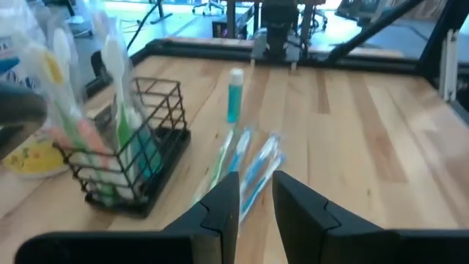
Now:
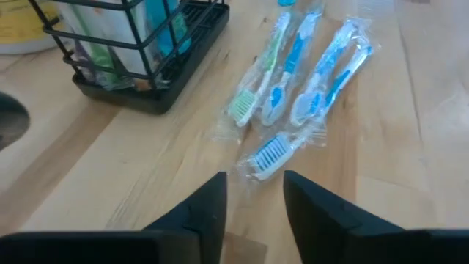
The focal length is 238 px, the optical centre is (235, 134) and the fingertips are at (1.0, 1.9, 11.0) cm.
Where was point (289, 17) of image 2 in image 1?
[231, 136]
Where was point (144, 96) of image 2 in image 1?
[131, 209]
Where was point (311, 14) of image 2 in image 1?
[247, 131]
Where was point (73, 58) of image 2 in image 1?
[87, 188]
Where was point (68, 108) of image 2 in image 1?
[79, 219]
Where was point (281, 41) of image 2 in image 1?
[224, 156]
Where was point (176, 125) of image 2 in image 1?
[153, 224]
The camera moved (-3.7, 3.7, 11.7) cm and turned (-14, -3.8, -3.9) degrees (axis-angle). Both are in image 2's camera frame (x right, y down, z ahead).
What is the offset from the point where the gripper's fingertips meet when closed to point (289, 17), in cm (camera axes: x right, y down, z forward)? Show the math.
Match in image 1: (231, 136)
Lens distortion: small
With the camera's turn undone = (231, 136) rotated by (14, 3.8, 3.9) degrees = (249, 77)
Disparity in y = 77 − 17 = 60 px
Pixels from centre = 77 − 134 = -57 px
Depth = (focal length × move down − pixels from centre × move ahead) ÷ disparity = (238 × 3.7 − (-57) × 11.7) ÷ 60 = (880.6 − (-666.9)) ÷ 60 = 1547.5 ÷ 60 = 25.8 cm
Right of the camera = (x − centre x) × depth ÷ focal length = (289 − 235) × 25.8 ÷ 238 = 5.9 cm
Down from the camera = (y − centre y) × depth ÷ focal length = (17 − 134) × 25.8 ÷ 238 = -12.7 cm
From the fingertips = (right, down, depth) − fingertips = (5.9, -12.7, 25.8) − (1.0, 1.9, 11.0) = (4.9, -14.6, 14.8) cm
Between the fingers? no
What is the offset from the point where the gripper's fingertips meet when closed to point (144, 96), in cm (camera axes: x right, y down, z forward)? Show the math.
Match in image 1: (131, 209)
Lens distortion: small
With the camera's turn undone = (131, 209) rotated by (14, 3.8, 3.9) degrees = (151, 141)
Disparity in y = 141 − 96 = 45 px
Pixels from centre = 141 − 134 = 7 px
Depth = (focal length × move down − pixels from centre × move ahead) ÷ disparity = (238 × 3.7 − 7 × 11.7) ÷ 45 = (880.6 − 81.9) ÷ 45 = 798.7 ÷ 45 = 17.7 cm
Right of the camera = (x − centre x) × depth ÷ focal length = (144 − 235) × 17.7 ÷ 238 = -6.8 cm
Down from the camera = (y − centre y) × depth ÷ focal length = (96 − 134) × 17.7 ÷ 238 = -2.8 cm
From the fingertips = (right, down, depth) − fingertips = (-6.8, -2.8, 17.7) − (1.0, 1.9, 11.0) = (-7.8, -4.7, 6.7) cm
Between the fingers? no
